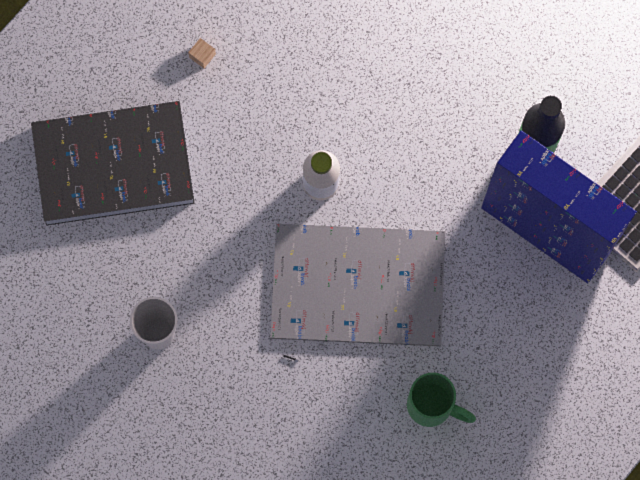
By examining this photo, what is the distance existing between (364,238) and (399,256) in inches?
2.26

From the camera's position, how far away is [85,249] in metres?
3.392

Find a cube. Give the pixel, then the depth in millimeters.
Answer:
(202, 53), 3425 millimeters

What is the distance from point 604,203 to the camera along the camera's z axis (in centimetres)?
312.2

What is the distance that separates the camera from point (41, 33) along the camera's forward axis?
11.347 ft

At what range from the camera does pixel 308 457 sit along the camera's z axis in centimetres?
333.1

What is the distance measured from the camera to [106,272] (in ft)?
11.105

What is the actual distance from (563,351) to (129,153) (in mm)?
694

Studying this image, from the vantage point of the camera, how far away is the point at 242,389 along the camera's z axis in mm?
3351

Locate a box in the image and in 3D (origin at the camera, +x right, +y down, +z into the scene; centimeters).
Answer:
(555, 207), at (31.8, -4.4, 313.7)

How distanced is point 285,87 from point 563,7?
0.433 metres

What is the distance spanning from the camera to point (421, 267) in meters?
3.379

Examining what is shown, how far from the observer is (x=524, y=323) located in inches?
132.83

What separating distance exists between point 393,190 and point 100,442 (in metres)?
0.563

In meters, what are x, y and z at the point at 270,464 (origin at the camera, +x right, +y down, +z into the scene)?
(-0.071, 0.322, 3.329)

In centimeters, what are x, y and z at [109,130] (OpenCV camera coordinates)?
(-30.8, -16.0, 339.9)
